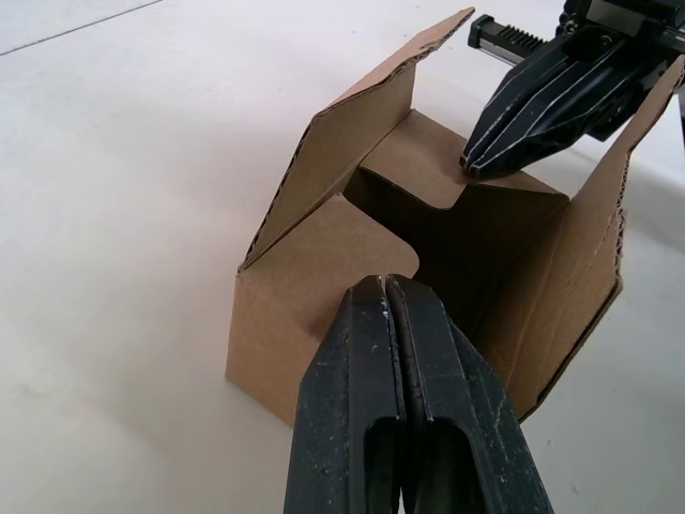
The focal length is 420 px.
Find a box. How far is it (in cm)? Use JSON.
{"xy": [377, 198], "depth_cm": 16.1}
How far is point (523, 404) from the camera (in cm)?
8.2
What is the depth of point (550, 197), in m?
0.14
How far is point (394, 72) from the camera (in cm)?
10.4
